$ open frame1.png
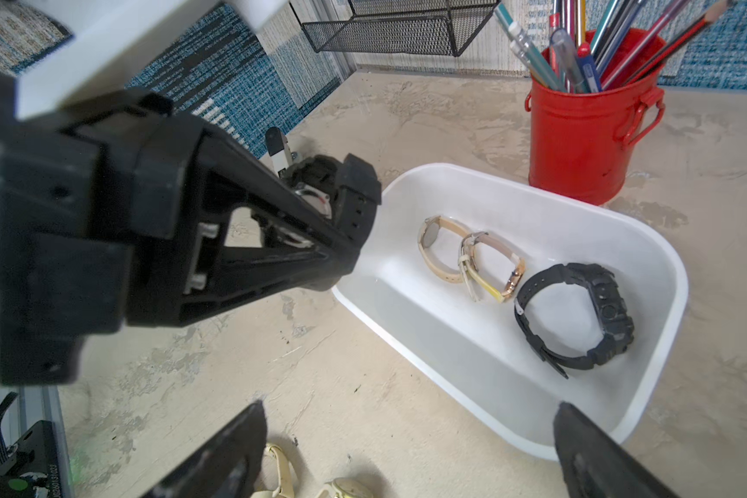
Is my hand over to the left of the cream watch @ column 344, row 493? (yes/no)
no
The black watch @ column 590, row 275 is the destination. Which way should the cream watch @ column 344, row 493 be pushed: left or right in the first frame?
right
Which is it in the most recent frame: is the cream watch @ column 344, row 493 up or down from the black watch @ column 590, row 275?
down
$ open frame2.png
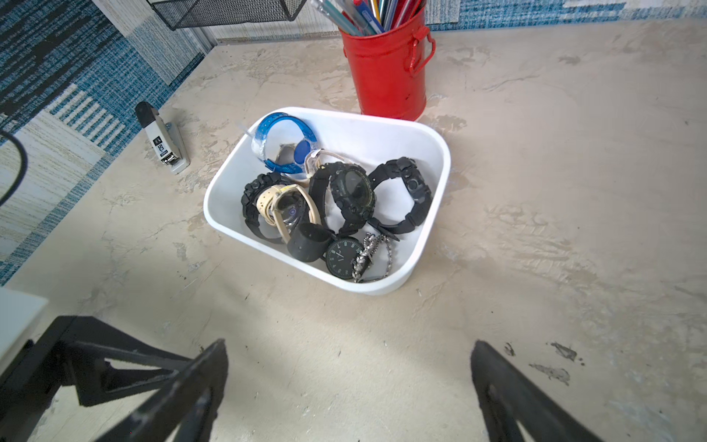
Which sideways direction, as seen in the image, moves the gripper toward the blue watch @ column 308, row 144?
left
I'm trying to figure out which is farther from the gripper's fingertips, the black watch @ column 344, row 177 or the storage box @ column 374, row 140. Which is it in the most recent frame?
the storage box
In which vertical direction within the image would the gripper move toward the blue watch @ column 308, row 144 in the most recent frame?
up
